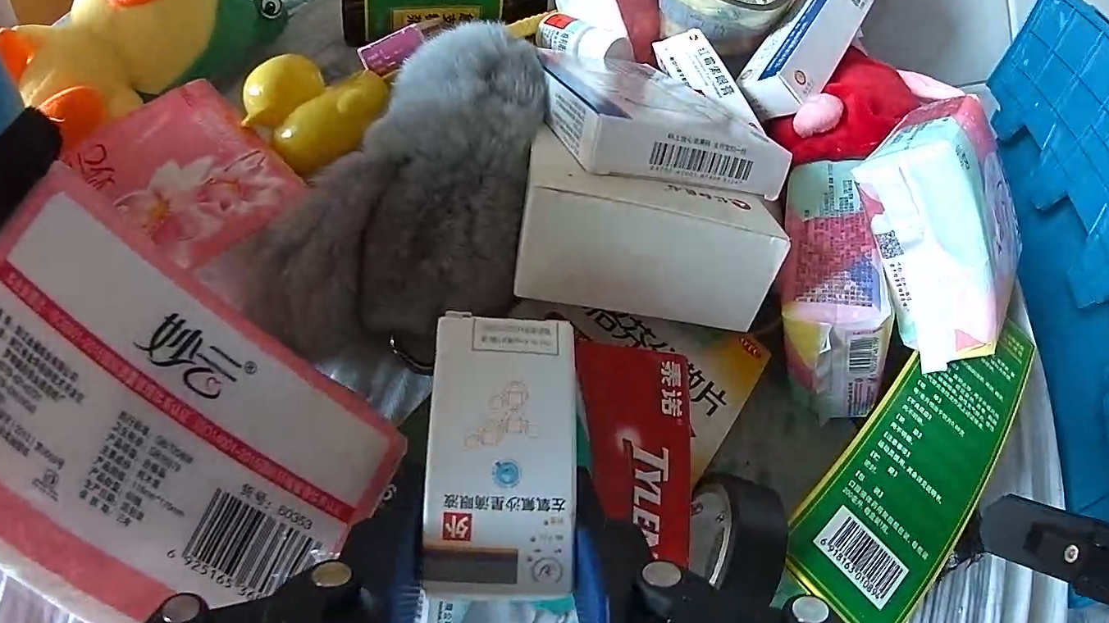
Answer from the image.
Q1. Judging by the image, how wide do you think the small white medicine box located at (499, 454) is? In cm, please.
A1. About 3.0 cm.

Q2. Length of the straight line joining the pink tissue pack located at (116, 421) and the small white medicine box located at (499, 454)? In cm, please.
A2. About 8.1 cm.

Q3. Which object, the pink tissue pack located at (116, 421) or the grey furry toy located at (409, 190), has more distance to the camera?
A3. The grey furry toy.

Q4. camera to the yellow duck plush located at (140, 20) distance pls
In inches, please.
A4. About 6.3 in.

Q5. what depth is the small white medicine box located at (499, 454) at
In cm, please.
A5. About 9.8 cm.

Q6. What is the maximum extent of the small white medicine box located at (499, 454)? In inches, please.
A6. About 2.3 in.

